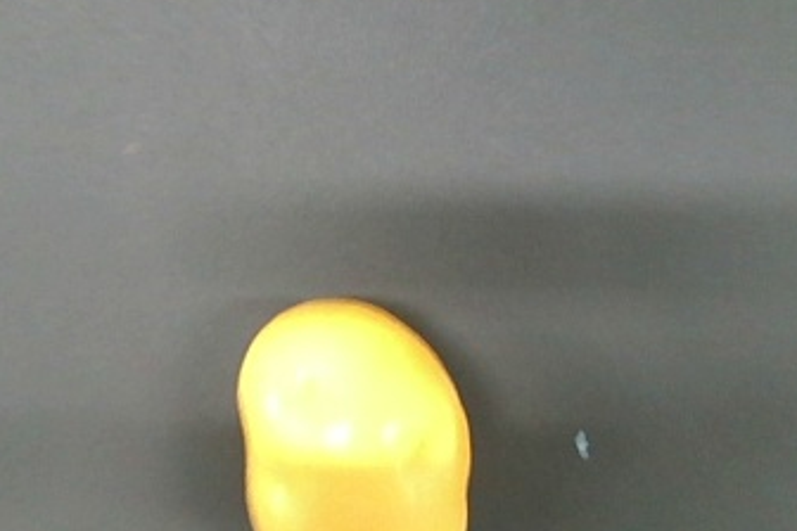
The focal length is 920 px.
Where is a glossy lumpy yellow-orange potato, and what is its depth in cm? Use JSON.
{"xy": [352, 416], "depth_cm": 24.7}
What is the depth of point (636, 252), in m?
0.28
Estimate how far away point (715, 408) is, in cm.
28.9
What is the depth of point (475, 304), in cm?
28.7
